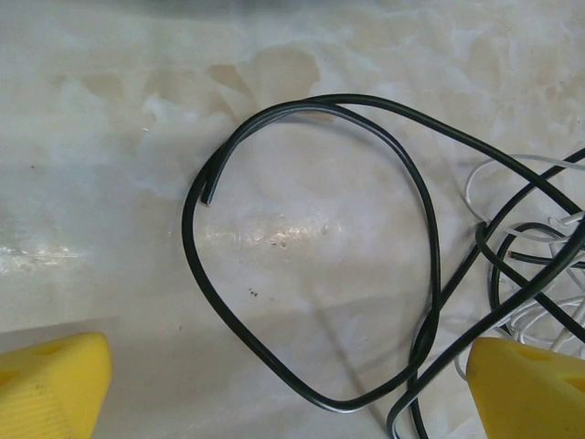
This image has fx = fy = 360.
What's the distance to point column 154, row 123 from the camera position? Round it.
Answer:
11 centimeters
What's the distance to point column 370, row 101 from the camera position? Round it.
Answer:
13 centimeters
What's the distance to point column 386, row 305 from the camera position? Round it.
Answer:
14 centimeters
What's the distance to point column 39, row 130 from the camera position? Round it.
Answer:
10 centimeters
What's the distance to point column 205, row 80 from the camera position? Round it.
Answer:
11 centimeters
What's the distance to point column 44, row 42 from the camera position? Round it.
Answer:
10 centimeters
